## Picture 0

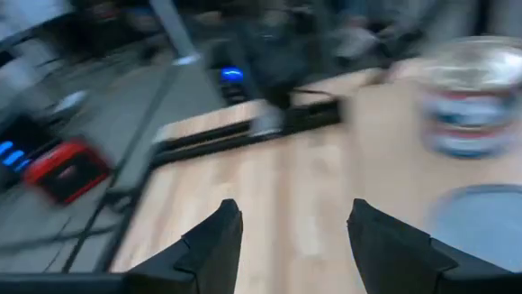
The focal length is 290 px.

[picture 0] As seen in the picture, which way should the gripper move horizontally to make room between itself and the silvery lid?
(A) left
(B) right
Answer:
A
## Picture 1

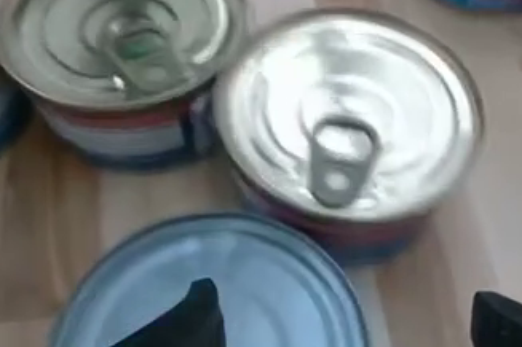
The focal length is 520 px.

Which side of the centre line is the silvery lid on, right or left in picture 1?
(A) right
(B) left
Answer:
A
